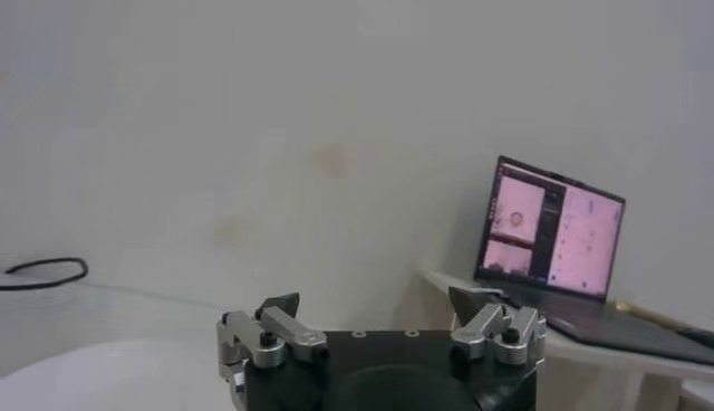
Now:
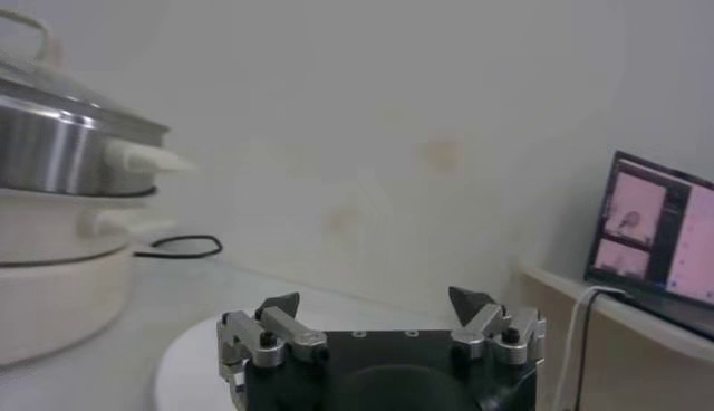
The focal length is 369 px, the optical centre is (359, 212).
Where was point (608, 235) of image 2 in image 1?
[494, 235]
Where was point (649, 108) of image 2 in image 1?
[532, 114]
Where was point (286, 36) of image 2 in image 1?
[160, 37]
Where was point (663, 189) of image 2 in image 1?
[542, 190]
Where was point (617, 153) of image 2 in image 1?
[500, 158]
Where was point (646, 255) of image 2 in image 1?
[529, 252]
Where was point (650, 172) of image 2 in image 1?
[531, 175]
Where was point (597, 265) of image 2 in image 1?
[485, 265]
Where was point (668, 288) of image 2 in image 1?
[549, 282]
